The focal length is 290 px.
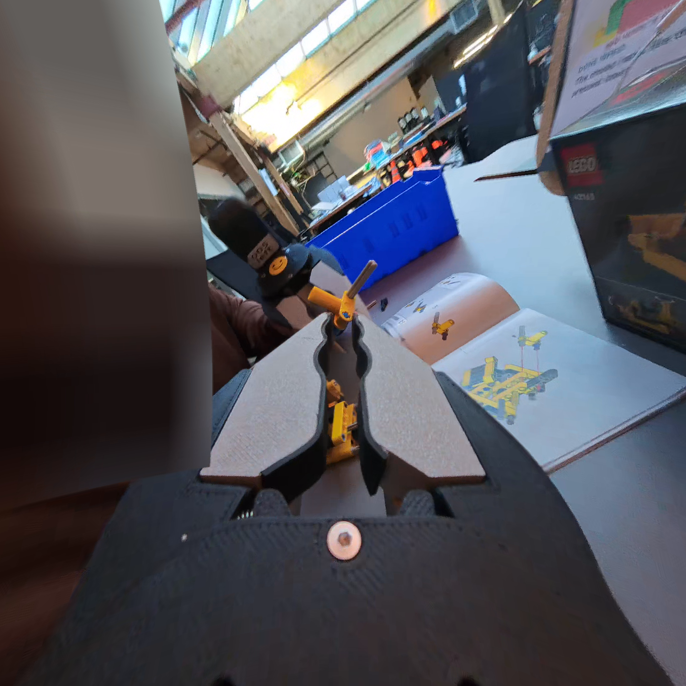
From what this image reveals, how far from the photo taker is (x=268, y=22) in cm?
391.3

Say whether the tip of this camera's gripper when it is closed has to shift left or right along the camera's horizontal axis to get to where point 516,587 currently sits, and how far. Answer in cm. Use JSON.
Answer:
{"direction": "right", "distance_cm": 2.7}

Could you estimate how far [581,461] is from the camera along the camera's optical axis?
13.9 cm

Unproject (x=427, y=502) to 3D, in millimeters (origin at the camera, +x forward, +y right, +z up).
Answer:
(59, 17, -33)

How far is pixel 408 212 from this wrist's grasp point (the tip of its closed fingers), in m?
0.351

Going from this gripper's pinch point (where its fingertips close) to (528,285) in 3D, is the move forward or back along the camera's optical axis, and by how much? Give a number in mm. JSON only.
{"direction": "forward", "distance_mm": 112}

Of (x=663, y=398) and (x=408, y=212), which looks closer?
(x=663, y=398)

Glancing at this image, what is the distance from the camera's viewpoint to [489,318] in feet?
0.802

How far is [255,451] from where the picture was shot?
0.227 ft

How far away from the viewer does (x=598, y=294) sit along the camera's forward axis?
0.181 metres

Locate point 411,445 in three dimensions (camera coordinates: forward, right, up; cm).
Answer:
(7.1, 1.7, -2.5)

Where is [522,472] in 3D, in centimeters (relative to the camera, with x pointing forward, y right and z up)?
(6.5, 4.1, -2.9)

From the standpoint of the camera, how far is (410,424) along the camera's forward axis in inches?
3.01

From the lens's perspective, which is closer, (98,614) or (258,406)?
(98,614)

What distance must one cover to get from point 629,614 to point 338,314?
6.07 inches

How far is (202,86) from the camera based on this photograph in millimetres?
4153

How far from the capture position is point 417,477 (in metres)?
0.064

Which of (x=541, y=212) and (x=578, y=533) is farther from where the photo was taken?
(x=541, y=212)

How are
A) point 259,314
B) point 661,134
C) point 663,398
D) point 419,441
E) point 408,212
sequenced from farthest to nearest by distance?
point 259,314 > point 408,212 > point 663,398 > point 661,134 > point 419,441

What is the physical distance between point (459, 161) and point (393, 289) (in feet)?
13.960

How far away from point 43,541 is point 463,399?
27.4cm

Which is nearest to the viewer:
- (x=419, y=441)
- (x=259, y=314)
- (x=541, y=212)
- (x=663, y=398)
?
(x=419, y=441)

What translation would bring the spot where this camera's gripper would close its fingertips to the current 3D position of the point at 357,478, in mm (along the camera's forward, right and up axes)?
(52, 11, -110)

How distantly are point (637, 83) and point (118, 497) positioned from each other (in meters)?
0.404

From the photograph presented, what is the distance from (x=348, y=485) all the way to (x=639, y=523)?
5.85 inches

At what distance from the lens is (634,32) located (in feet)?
0.580

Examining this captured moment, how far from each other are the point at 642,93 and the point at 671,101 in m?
0.029
